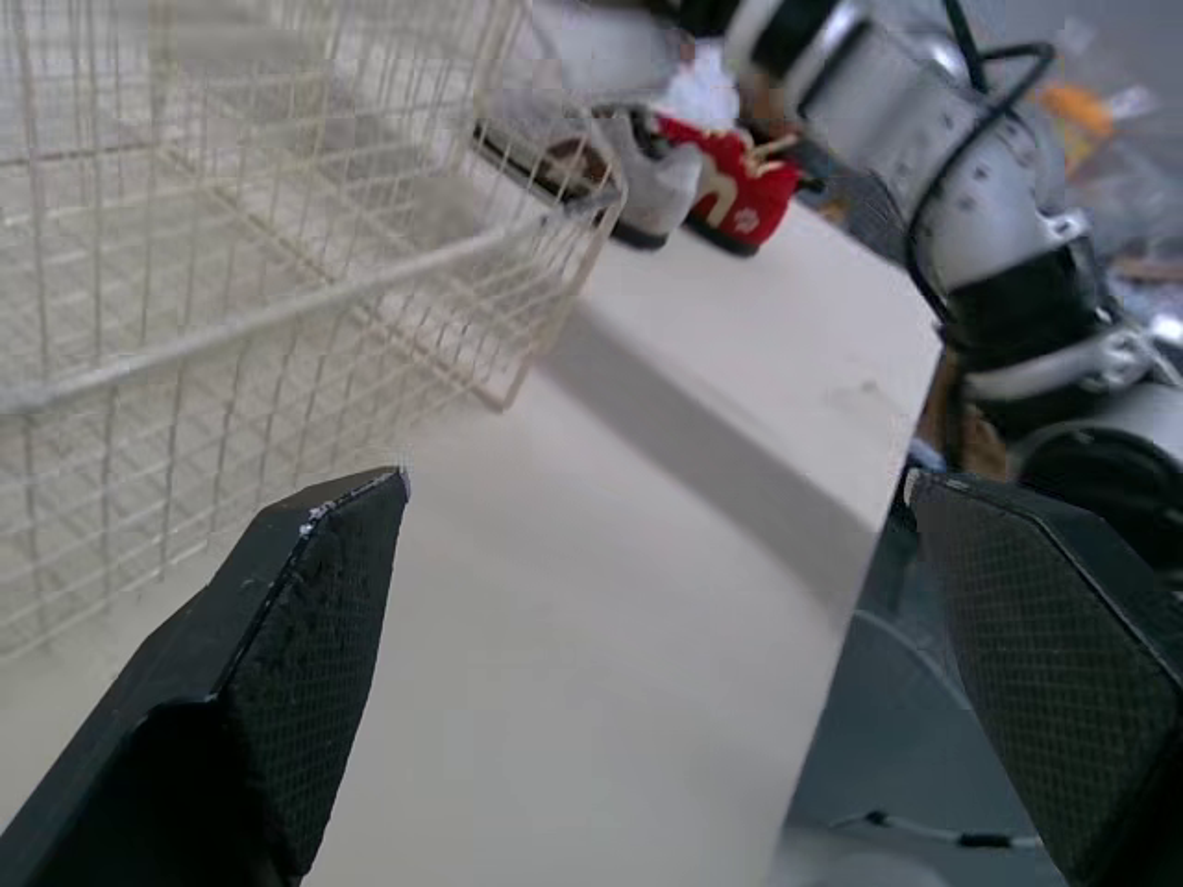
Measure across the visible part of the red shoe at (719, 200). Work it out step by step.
Physical size ≈ 7.9 cm
Edges: (713, 241), (732, 130)
Size in the image = √((732 − 713)² + (241 − 130)²) = 113 px
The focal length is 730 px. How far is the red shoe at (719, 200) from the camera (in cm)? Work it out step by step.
Depth = focal length × physical size / size in the image = 730 × 7.9 / 113 = 51.0 cm
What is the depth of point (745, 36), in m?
0.299
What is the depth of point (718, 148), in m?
0.517
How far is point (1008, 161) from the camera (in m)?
0.281
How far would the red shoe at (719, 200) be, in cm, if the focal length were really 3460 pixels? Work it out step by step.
Depth = focal length × physical size / size in the image = 3460 × 7.9 / 113 = 241.9 cm
